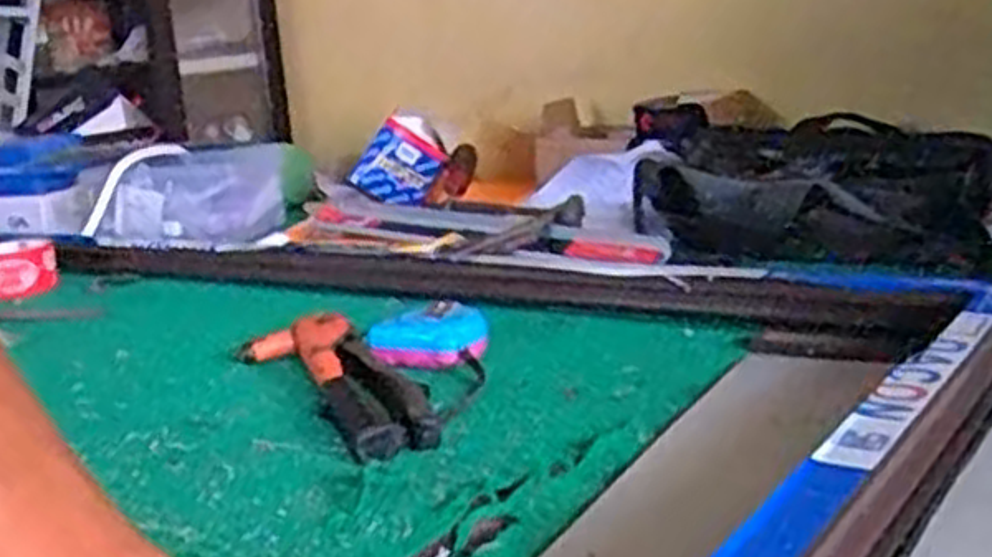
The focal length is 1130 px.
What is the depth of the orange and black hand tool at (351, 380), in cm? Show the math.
Edges: (280, 329), (419, 451)
Physical size across the view ~ 12.1 cm
Size in pixels = sqrt((419 - 280)**2 + (451 - 329)**2) = 185 px
Distance = focal length * physical size / size in pixels = 1130 * 12.1 / 185 = 73.9 cm
